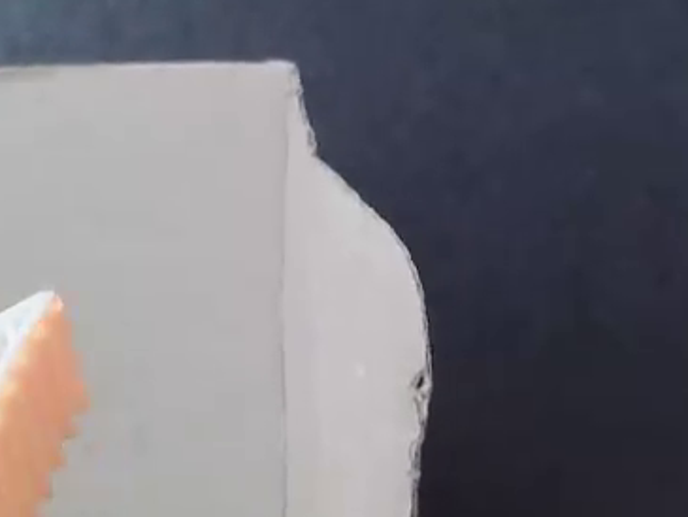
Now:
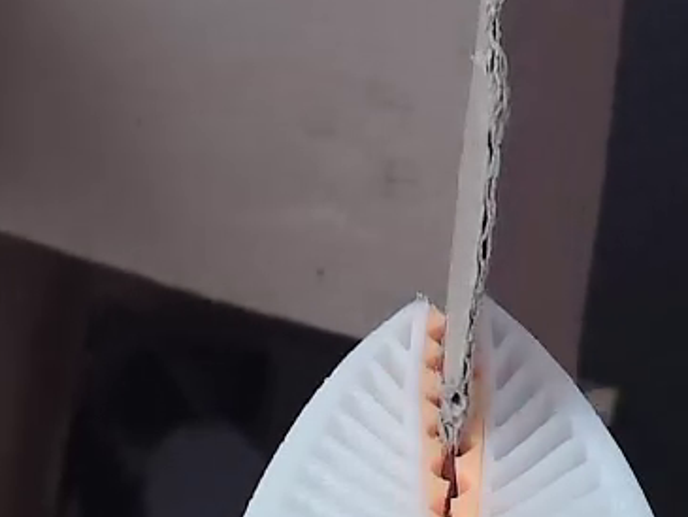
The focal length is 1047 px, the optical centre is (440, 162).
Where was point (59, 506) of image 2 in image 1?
out of view
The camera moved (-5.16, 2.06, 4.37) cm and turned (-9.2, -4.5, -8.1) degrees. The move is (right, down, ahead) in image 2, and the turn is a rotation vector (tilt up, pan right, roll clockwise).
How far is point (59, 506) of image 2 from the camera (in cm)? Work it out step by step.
Match in image 1: out of view, so can't triangulate
Depth by eye ≈ 28.7 cm
